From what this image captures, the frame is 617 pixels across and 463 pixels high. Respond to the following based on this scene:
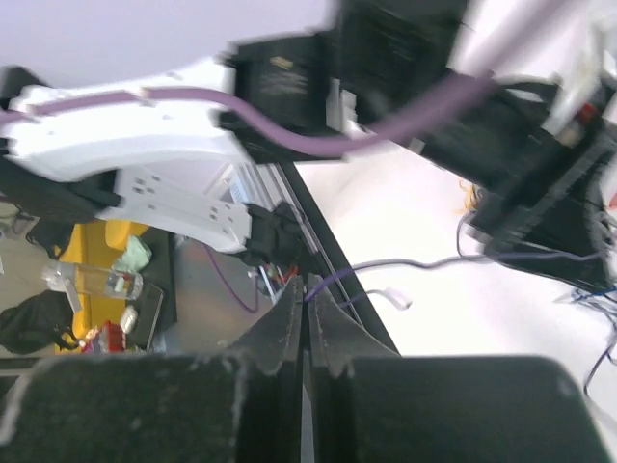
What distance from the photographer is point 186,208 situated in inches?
18.07

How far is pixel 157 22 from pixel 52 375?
0.70 m

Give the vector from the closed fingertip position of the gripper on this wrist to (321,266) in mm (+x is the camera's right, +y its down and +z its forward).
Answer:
(21, 31, 469)

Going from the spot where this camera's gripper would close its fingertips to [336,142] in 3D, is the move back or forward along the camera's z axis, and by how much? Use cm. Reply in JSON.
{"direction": "forward", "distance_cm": 8.8}

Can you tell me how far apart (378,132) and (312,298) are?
0.507ft

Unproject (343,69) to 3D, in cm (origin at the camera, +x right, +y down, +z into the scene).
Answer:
(1.9, -9.4, 21.0)

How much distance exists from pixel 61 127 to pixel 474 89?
11.04 inches

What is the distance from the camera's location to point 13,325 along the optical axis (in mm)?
2162

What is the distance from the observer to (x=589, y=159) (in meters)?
0.20

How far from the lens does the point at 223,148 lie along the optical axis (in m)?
0.26

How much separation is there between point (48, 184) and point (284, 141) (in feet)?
0.69

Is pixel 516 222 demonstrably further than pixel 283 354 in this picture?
Yes

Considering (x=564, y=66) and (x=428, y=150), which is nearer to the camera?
(x=428, y=150)

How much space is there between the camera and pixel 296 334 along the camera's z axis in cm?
8.7

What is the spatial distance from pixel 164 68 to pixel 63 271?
1.680 ft

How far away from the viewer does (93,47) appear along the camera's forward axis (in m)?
0.58

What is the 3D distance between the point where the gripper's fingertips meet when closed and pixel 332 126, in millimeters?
122

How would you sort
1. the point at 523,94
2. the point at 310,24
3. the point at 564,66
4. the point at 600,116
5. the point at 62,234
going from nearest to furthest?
the point at 600,116, the point at 523,94, the point at 564,66, the point at 310,24, the point at 62,234

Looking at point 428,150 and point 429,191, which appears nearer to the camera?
point 428,150

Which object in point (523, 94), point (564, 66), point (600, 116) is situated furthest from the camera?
point (564, 66)

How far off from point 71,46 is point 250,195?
38.0 centimetres

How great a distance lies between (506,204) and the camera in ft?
0.76

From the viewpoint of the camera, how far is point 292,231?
0.63 metres

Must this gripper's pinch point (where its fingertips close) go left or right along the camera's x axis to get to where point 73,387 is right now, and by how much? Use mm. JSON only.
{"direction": "left", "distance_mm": 19}

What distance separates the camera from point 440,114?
0.737 feet

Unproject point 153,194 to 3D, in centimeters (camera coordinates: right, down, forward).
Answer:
(-17.5, -4.8, 42.2)

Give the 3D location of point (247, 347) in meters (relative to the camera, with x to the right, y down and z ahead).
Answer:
(-0.013, 0.023, 0.078)
